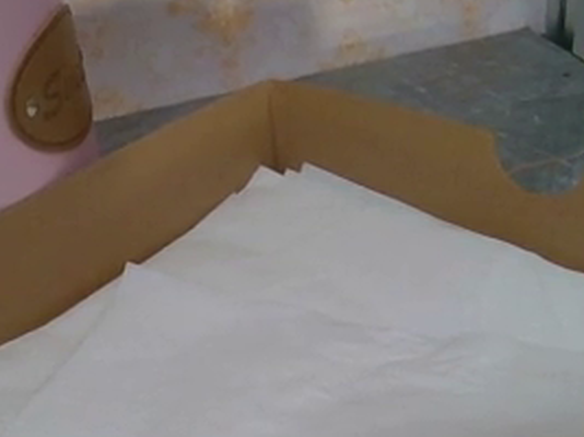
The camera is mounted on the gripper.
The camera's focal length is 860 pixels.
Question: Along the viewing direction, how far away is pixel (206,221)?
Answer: Approx. 307 mm.

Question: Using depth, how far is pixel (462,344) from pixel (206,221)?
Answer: Approx. 110 mm.

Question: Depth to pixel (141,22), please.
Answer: Approx. 477 mm.

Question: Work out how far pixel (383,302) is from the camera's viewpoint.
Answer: Approx. 256 mm.

